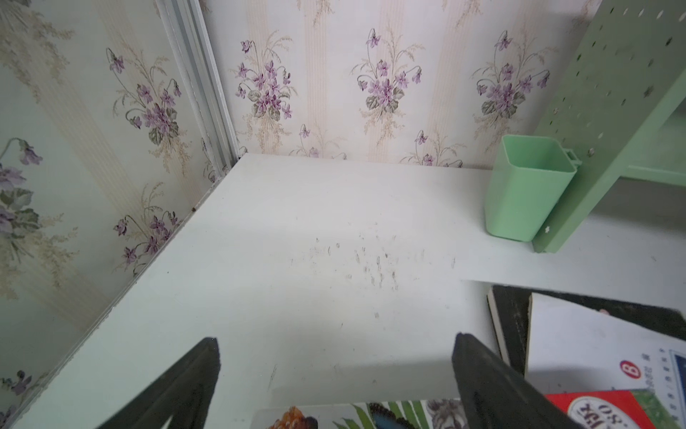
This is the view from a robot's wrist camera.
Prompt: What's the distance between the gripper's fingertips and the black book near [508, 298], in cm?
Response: 22.1 cm

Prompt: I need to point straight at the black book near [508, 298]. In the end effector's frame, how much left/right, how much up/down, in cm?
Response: right 16.7 cm, down 9.0 cm

